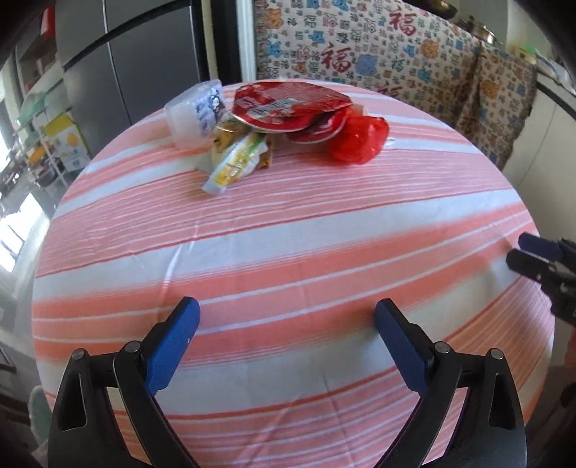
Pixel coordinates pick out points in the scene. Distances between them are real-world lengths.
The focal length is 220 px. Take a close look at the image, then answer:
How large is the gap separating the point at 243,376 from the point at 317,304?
5.1cm

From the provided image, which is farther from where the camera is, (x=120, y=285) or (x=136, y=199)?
(x=136, y=199)

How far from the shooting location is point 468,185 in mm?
175

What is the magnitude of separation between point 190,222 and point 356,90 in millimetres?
400

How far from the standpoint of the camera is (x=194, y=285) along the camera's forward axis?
112 mm

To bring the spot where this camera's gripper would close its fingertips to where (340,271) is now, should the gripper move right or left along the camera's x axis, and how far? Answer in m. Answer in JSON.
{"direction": "right", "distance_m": 0.031}

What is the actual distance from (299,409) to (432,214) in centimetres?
16.1

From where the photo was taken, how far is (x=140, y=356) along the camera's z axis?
0.058 meters

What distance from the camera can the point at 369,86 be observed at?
659mm

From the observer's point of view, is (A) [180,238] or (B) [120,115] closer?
(A) [180,238]

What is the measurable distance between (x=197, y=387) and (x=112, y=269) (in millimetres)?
96

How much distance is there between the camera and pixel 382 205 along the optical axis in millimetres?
148

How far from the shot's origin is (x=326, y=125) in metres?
0.136

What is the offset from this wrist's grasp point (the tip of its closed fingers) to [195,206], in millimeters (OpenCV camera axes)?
(-62, -57, 17)

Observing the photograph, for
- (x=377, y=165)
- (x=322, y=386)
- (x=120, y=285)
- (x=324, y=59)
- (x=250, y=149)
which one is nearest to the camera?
(x=322, y=386)

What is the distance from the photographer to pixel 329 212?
0.142 m

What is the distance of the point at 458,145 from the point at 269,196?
1.033ft

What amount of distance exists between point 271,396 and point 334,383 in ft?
0.095

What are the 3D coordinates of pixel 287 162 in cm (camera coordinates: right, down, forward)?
(0.4, -6.3, 17.8)

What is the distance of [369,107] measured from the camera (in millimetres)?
282

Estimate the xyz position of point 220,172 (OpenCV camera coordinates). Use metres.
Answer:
(-0.040, -0.042, 0.133)

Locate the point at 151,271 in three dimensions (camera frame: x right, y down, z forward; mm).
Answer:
(-79, 20, 116)

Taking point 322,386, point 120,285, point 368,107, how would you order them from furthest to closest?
point 368,107 → point 120,285 → point 322,386

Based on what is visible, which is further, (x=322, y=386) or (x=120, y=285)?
(x=120, y=285)

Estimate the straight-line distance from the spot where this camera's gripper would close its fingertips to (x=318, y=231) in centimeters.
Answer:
4.5

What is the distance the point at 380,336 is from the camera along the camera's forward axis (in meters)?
0.095

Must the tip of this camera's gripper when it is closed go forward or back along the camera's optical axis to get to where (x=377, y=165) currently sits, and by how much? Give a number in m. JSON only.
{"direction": "forward", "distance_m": 0.049}
